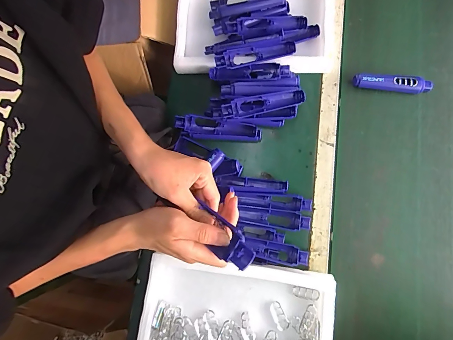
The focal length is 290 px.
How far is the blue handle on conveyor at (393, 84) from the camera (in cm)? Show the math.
Opposite edges: (352, 80), (433, 86)
True size ≈ 18.1 cm
Size in the image = √((433 - 352)² + (86 - 80)²) = 81 px
Distance from the camera = focal length · true size / size in the image = 290 · 18.1 / 81 = 64.8 cm
